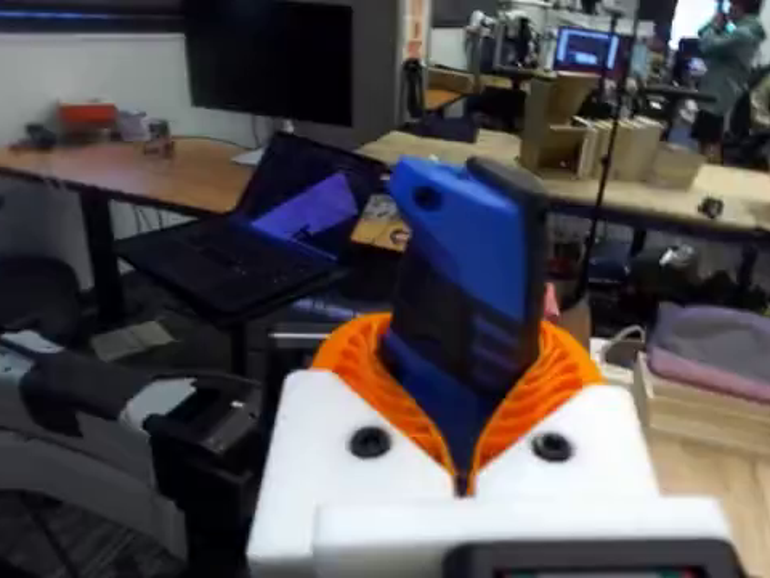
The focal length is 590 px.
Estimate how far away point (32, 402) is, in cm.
39.8
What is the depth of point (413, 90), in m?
3.104
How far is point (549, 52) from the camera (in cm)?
459.9
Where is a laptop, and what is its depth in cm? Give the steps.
Pixel: (239, 259)
Opposite edges: (178, 292), (371, 160)
Size in pixels = √((371 − 178)² + (292 − 160)²) = 234 px
Real size ≈ 40.1 cm
Distance from the camera = focal length × real size / size in pixels = 590 × 40.1 / 234 = 101.1 cm
